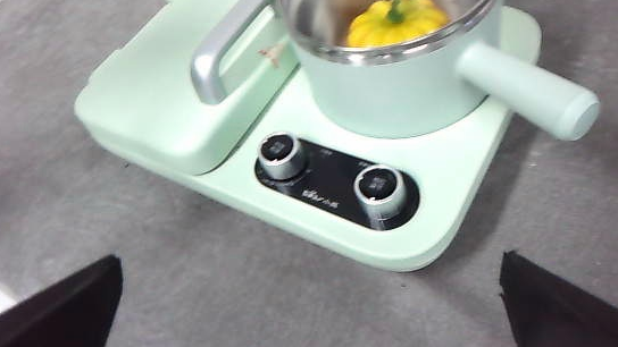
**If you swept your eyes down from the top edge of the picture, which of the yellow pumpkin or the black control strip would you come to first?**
the yellow pumpkin

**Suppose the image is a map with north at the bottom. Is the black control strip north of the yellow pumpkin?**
yes

